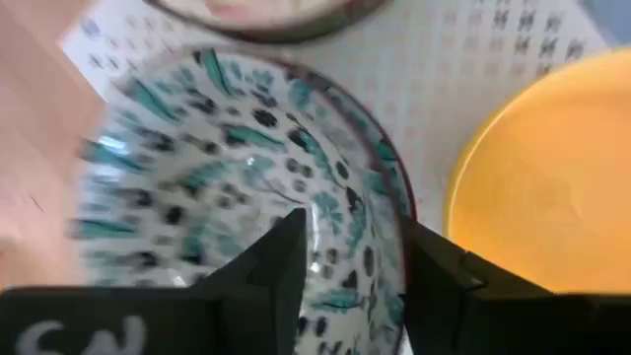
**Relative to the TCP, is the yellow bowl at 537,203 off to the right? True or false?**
true

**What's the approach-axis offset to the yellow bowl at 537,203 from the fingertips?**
0.035 m

